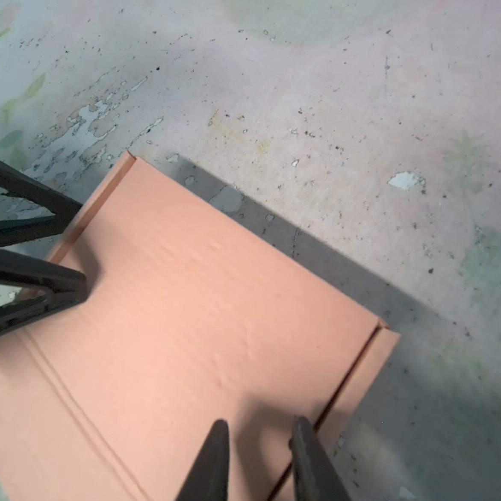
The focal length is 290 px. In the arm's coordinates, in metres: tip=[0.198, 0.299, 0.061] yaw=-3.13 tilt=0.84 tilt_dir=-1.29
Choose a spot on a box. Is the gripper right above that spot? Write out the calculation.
Box: pixel (208, 332)
Spot straight below the gripper: (260, 429)
Error right in the picture ~ -0.022 m
Error up in the picture ~ 0.032 m
Picture right, in the arm's axes = (cos(yaw), sin(yaw)) = (cos(-3.13), sin(-3.13)) = (-1.000, -0.012)
Picture up, in the arm's axes = (-sin(yaw), cos(yaw)) = (0.012, -1.000)
Move = error right * picture right + error up * picture up = -0.022 * (-1.000, -0.012) + 0.032 * (0.012, -1.000) = (0.022, -0.032) m
Goal = tip + move = (0.198, 0.299) + (0.022, -0.032) = (0.220, 0.267) m
Distance to move = sqrt(0.022**2 + (-0.032)**2) = 0.039 m
Lined up (within 0.02 m)? 0.039 >= 0.02, so no
